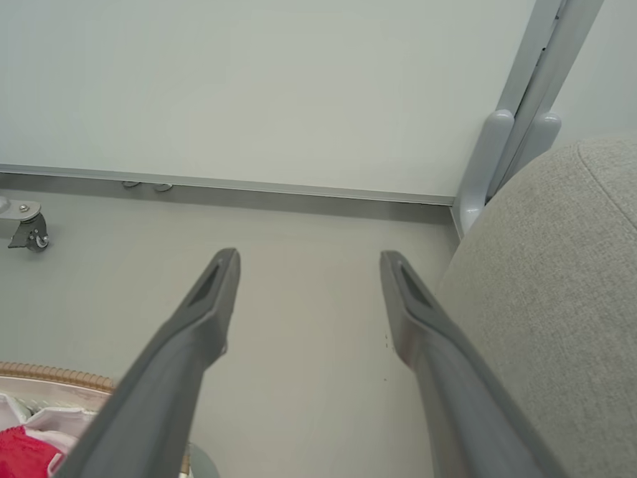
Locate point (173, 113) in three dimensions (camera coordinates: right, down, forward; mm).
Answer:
(-230, -199, 540)

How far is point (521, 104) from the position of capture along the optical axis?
510 millimetres

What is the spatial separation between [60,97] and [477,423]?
0.694 m

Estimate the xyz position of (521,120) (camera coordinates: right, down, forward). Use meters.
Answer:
(0.293, -0.172, 0.518)

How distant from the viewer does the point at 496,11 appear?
42.6 centimetres

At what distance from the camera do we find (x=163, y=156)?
0.595 metres

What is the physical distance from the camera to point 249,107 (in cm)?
52.6

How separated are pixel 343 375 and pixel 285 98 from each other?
39.7 centimetres

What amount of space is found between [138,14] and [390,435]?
621 mm

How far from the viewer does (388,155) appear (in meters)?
0.572

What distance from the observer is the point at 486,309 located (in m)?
0.287

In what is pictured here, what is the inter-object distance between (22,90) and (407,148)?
0.626 metres

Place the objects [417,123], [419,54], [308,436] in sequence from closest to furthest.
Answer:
[308,436]
[419,54]
[417,123]

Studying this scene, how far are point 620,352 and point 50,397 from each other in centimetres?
43.0

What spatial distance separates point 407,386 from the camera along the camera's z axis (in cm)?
46.0

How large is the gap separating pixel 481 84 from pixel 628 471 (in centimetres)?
46.5

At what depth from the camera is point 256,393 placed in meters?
0.440

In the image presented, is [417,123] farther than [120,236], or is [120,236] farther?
[120,236]

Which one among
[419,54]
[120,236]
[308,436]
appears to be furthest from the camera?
[120,236]

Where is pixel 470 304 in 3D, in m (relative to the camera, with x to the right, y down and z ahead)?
(0.132, 0.057, 0.317)

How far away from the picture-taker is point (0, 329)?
18.68 inches

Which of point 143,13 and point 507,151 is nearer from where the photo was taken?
point 143,13

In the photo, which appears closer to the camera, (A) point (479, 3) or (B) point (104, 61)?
(A) point (479, 3)
